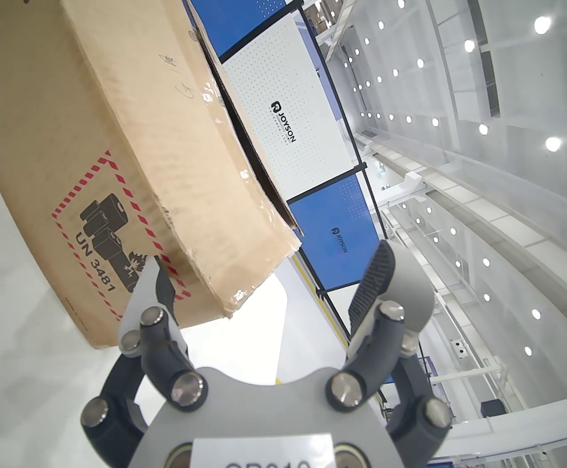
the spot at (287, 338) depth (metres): 1.84
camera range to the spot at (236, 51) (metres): 1.79
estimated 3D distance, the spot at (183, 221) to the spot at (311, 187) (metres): 2.37
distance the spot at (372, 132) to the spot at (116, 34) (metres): 9.70
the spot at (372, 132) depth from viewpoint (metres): 8.10
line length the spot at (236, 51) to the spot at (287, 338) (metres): 2.56
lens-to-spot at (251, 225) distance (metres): 0.20
